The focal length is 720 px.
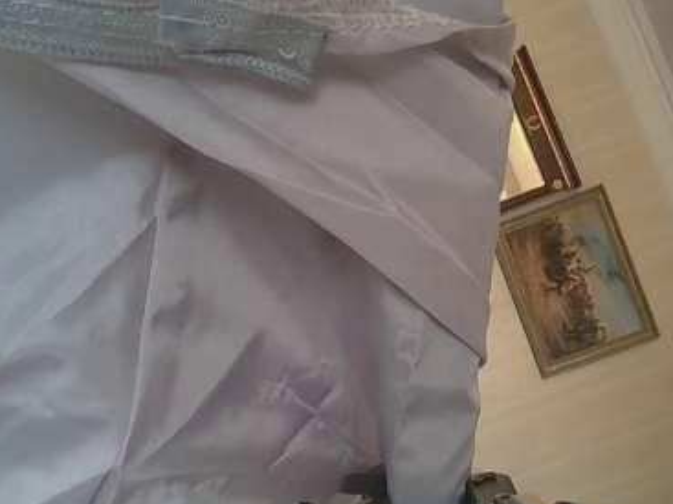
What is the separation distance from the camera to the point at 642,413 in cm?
342.1

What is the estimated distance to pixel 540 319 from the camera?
3.527 metres

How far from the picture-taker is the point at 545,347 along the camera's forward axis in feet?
11.517

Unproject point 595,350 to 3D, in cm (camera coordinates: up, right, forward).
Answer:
(-49.2, 128.8, 347.7)

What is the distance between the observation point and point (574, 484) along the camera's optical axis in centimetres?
340.1

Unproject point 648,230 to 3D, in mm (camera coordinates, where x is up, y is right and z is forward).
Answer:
(112, 1558, 3520)

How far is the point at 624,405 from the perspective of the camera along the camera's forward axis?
3437mm

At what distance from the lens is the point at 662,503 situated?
3.358 meters

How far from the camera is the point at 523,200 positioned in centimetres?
358.1

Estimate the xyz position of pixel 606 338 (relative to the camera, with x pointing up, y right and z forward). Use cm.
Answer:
(-42.8, 134.2, 347.6)

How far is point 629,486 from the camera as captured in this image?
11.113 ft

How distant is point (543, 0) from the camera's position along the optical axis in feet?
12.180
